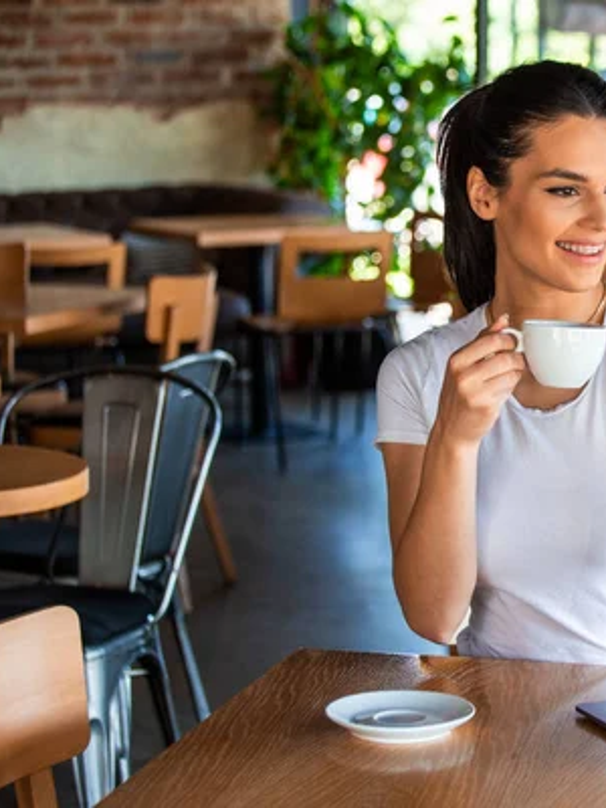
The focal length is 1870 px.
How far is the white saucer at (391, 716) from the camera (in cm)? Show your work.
Opposite edges: (325, 713), (475, 713)
Actual size ≈ 13.9 cm
Apparent size = 475 - 325 = 150 px
Distance from the camera = focal length × actual size / apparent size = 1870 × 13.9 / 150 = 173.3 cm
